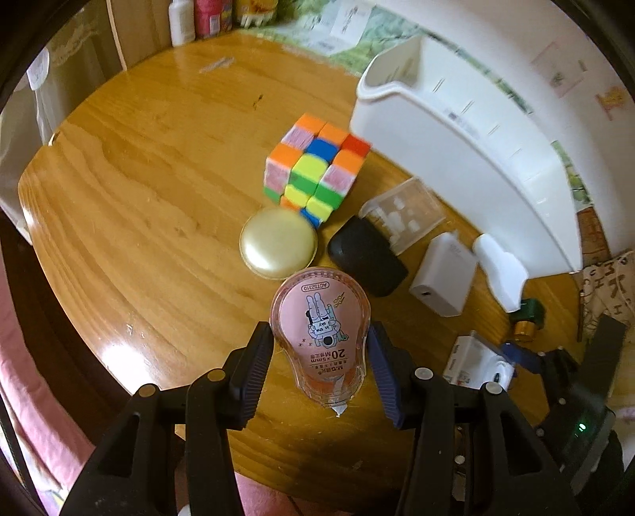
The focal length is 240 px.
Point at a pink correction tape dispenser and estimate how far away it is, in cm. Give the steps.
Position in the image: (320, 332)
Edge pixels: (274, 336), (365, 344)
Span in pixels = sqrt((365 - 274)**2 + (344 - 336)**2) = 91 px
True span ~ 4.3 cm
Distance = focal length * true span / span in pixels = 240 * 4.3 / 91 = 11.3 cm
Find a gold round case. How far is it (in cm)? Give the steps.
Position in the image: (278, 248)
Edge pixels: (243, 261), (310, 223)
Span in pixels = sqrt((310 - 243)**2 + (261 - 223)**2) = 77 px
True span ~ 5.4 cm
Distance = focal length * true span / span in pixels = 240 * 5.4 / 77 = 16.8 cm
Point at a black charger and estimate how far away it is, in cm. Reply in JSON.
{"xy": [365, 262], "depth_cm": 16.8}
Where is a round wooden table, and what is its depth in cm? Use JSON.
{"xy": [151, 222], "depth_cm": 16.5}
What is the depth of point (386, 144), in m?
0.207
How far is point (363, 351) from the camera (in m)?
0.112
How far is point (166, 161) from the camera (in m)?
0.180
